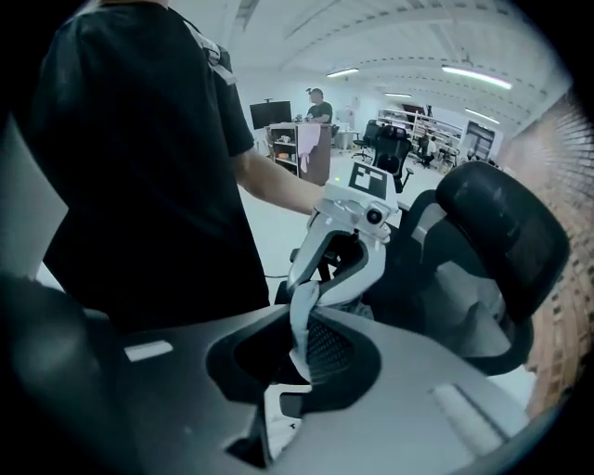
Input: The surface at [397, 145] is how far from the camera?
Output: 154 centimetres
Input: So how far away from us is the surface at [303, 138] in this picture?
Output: 159 centimetres
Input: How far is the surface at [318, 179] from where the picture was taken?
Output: 201 centimetres
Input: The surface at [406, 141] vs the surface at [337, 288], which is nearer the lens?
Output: the surface at [337, 288]
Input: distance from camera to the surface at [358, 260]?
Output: 15 centimetres
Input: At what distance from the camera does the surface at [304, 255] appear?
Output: 14 centimetres
